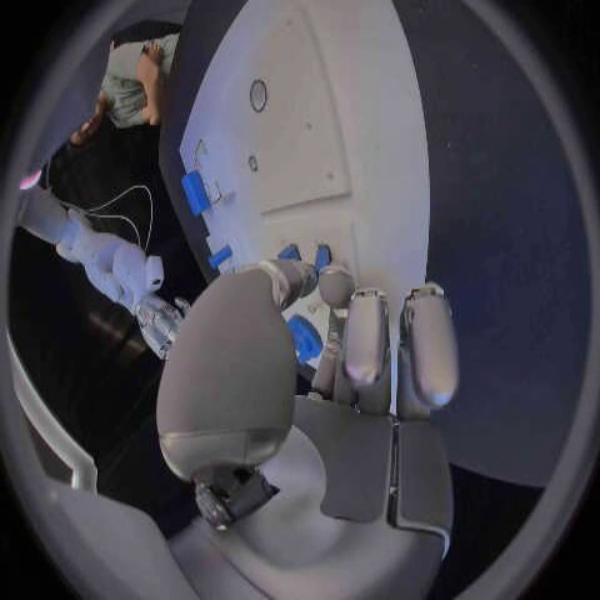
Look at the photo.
From where this photo was taken, how far away is pixel [449, 280]?
Answer: 88 mm
Tell me how far into the scene the board at [325, 113] sits, measured from the camera.
Answer: 80 mm
Which of pixel [229, 161] or pixel [298, 129] is the shorter distance from the camera?
Answer: Pixel [298, 129]
Which is further off, pixel [279, 235] or pixel [345, 180]?
Answer: Pixel [279, 235]
State how much farther from the camera pixel [305, 244] is than pixel [361, 264].
Answer: 23 mm
